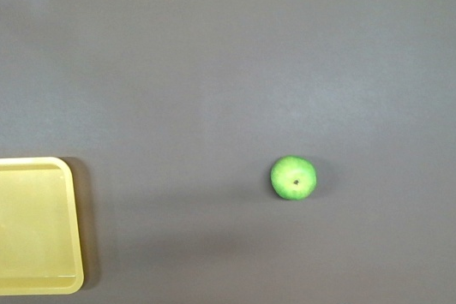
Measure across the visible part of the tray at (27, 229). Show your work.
Physical size ≈ 26.2 cm
Opposite edges: (34, 158), (34, 294)
Size in pixels = 294 − 158 = 136 px
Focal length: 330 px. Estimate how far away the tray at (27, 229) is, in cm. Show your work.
Distance from the camera = focal length × physical size / size in pixels = 330 × 26.2 / 136 = 63.6 cm
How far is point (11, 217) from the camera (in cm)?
64.0
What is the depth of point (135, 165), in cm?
62.1
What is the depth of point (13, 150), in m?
0.62
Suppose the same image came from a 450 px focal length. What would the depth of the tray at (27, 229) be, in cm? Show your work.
Distance from the camera = focal length × physical size / size in pixels = 450 × 26.2 / 136 = 86.7 cm
